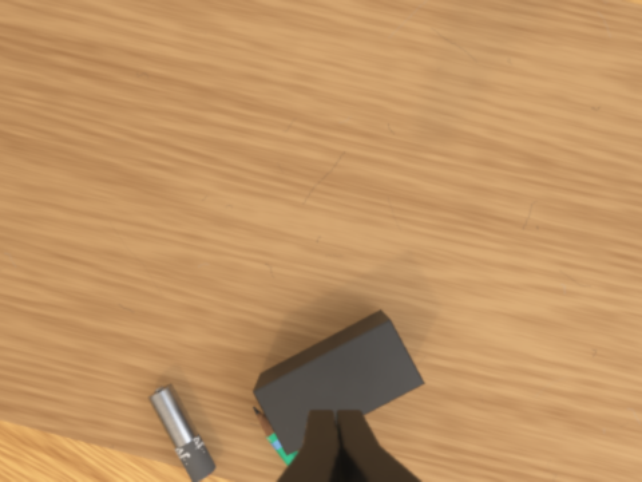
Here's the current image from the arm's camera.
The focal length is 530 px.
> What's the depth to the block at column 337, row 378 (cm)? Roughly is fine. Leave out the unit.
25
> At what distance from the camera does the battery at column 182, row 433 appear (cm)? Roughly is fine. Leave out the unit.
27
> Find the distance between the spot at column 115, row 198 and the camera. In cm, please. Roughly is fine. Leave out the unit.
28
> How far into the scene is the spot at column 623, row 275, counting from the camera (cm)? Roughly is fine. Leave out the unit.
29
